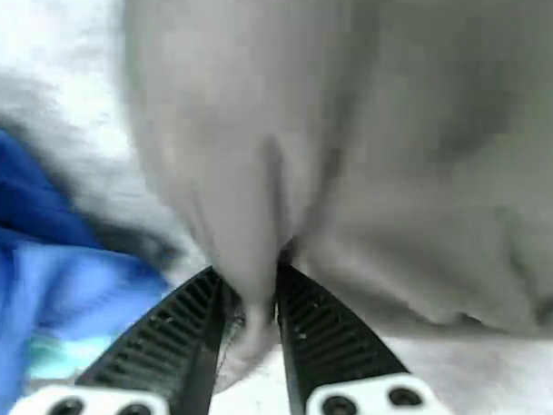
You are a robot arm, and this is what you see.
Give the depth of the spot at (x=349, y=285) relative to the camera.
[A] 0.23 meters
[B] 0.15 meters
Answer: B
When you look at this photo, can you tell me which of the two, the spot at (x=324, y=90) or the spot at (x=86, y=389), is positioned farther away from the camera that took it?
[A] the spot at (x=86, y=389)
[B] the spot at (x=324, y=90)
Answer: B
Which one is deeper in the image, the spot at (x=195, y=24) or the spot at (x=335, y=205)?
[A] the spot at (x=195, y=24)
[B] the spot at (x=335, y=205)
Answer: B
